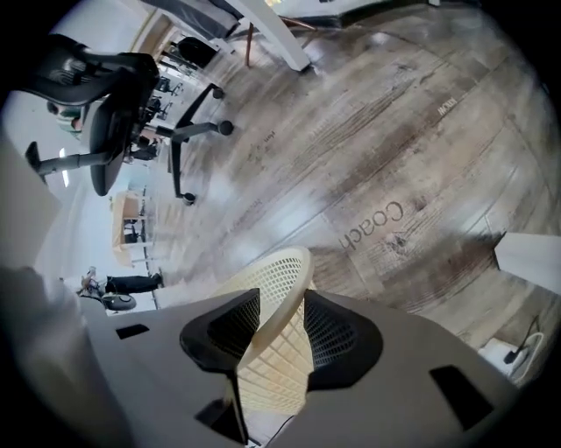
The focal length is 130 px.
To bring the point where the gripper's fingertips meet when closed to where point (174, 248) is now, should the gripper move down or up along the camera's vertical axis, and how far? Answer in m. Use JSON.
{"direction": "down", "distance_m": 0.124}

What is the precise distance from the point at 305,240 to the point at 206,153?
643 mm

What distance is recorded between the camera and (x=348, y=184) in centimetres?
24.1

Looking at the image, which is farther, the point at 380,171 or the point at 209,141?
the point at 209,141

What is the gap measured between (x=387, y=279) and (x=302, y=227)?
20.6 centimetres

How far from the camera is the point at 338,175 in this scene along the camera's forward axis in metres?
0.25

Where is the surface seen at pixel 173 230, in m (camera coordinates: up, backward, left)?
(-0.040, -0.882, 0.879)

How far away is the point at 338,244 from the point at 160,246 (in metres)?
1.93

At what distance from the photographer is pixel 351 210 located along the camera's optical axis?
240 mm

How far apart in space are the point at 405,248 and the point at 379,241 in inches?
1.99

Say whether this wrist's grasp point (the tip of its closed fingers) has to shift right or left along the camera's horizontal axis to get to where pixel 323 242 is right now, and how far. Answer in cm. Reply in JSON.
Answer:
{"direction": "right", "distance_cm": 9.4}

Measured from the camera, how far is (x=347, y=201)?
0.799 ft

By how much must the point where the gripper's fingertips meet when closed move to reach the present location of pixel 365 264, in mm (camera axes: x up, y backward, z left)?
(-22, -118, -167)

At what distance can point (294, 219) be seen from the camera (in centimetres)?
30.9

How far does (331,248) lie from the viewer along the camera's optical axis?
10.31 inches

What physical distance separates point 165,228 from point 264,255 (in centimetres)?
132.9

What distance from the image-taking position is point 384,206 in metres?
0.21

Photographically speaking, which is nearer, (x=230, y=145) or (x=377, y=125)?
(x=377, y=125)

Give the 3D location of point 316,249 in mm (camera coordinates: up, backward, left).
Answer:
(-53, -280, -74)

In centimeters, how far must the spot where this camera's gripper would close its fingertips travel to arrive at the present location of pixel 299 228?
20.6

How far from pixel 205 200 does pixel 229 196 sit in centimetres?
18.9

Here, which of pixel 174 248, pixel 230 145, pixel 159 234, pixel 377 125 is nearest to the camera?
pixel 377 125

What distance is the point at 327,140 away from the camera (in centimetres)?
25.8

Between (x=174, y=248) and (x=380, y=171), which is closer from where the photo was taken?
(x=380, y=171)

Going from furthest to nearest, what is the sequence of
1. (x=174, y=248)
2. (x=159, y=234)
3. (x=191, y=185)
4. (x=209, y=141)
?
(x=159, y=234) > (x=174, y=248) > (x=191, y=185) > (x=209, y=141)

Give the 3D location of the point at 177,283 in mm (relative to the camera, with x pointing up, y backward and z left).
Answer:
(-499, -898, 898)

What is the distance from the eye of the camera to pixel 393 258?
0.20 meters
